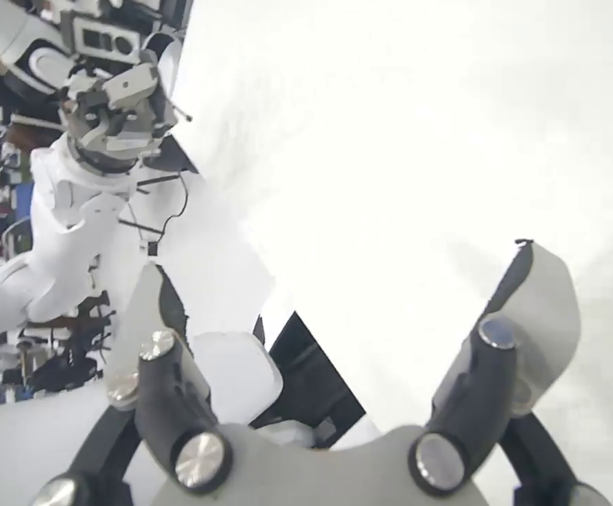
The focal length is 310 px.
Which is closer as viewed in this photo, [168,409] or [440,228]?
[168,409]

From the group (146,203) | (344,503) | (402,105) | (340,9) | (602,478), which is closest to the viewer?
(344,503)

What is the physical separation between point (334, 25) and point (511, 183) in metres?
0.249

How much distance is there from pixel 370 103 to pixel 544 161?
162 millimetres

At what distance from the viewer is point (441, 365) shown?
9.04 inches

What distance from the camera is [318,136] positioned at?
13.27 inches

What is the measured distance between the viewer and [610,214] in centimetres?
14.6

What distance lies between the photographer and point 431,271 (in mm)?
235

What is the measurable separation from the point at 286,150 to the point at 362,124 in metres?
0.124

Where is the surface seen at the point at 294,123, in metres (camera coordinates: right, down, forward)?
(-0.011, -0.156, 0.367)

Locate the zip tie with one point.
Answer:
(181,113)

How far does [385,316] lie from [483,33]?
0.231 m

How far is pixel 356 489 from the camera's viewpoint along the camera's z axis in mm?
61

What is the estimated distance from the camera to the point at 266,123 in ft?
1.352

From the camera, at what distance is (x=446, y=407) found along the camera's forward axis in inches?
2.73

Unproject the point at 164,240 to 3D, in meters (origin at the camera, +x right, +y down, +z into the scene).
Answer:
(-1.118, -0.111, 2.654)

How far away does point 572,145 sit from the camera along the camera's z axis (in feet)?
0.519

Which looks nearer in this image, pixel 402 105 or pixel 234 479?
pixel 234 479
